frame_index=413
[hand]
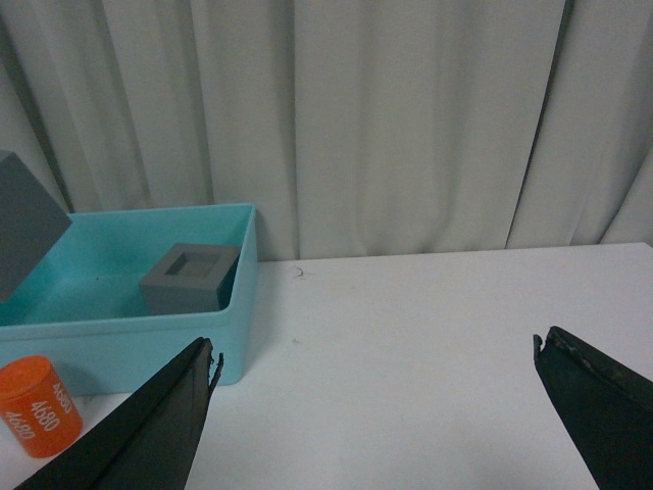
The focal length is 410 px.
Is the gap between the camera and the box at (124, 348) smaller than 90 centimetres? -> Yes
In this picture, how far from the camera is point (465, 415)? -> 39.1 centimetres
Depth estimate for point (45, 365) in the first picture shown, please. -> 34.4 centimetres
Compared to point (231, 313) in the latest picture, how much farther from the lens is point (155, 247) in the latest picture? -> 21.0 centimetres
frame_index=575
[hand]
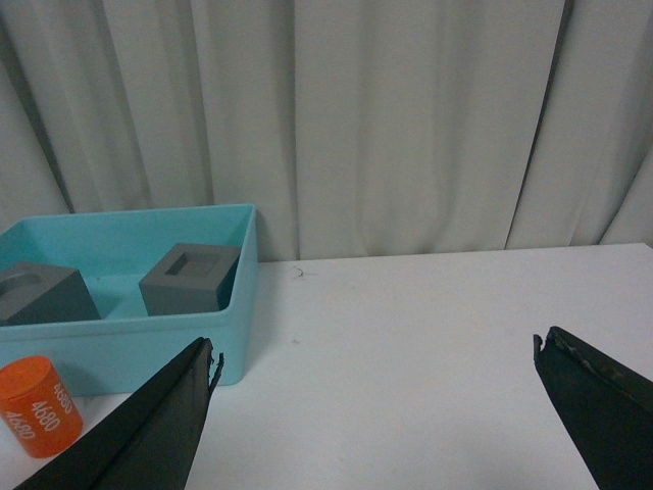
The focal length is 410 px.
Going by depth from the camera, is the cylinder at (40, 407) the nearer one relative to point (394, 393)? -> Yes
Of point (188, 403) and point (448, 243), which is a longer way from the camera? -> Point (448, 243)
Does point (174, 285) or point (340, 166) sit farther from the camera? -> Point (340, 166)
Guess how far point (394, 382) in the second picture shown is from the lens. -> 42.8 centimetres
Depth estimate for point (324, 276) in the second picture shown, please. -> 58.9 centimetres
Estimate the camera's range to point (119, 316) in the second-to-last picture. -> 51.8 centimetres
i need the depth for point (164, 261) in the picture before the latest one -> 46.9 centimetres
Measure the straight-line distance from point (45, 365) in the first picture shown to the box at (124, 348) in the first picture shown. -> 6.1 centimetres
